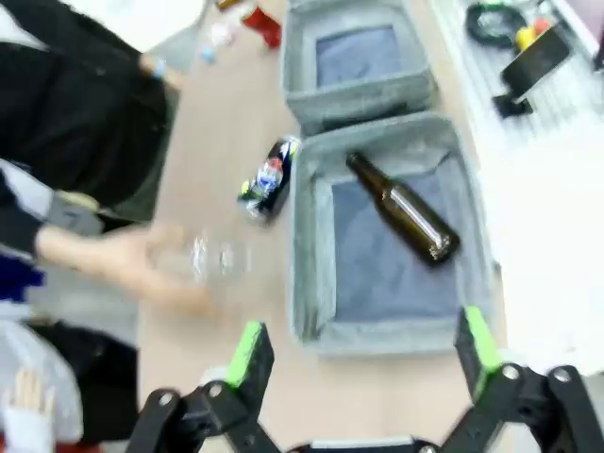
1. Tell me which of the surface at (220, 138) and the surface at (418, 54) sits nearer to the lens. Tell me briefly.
The surface at (418, 54), I think.
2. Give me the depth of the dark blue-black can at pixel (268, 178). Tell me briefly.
I'd say 49.8 centimeters.
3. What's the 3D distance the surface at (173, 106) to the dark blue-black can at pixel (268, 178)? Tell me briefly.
~41.3 centimeters
